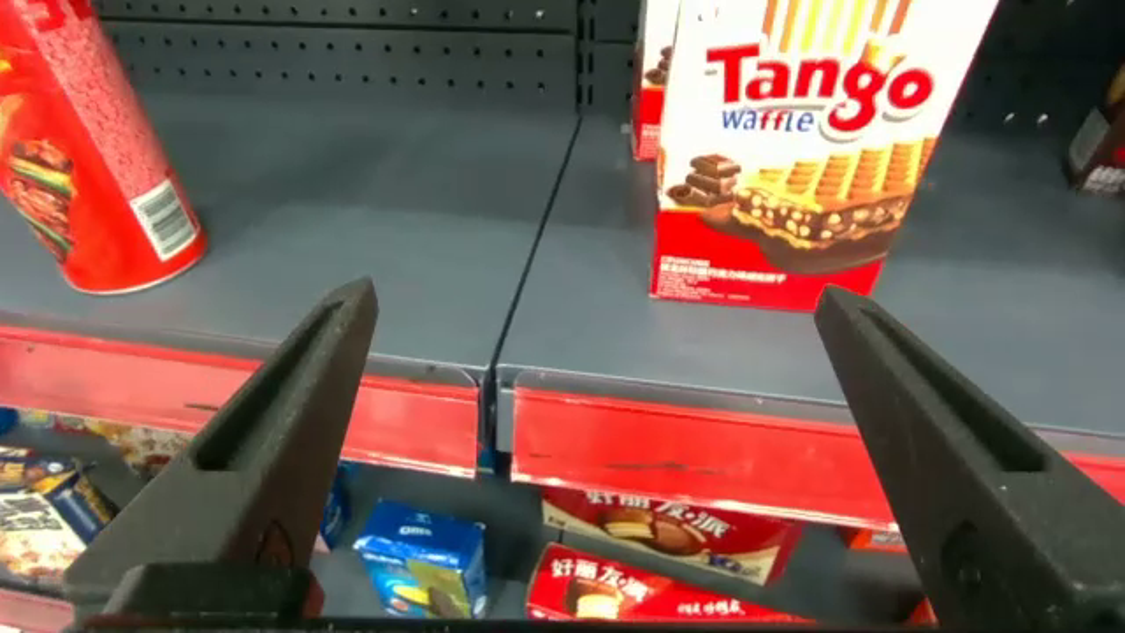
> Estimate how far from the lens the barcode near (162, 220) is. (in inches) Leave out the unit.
11.4
